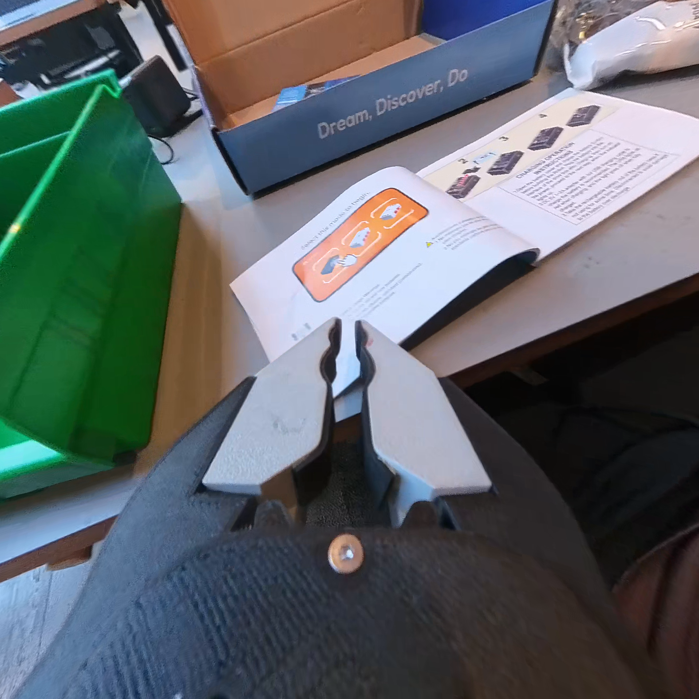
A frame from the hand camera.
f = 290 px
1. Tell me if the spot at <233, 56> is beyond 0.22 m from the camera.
yes
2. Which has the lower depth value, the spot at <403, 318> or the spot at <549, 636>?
the spot at <549, 636>
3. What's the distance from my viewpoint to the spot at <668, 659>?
0.153 m
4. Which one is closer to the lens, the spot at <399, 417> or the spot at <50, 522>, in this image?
the spot at <399, 417>
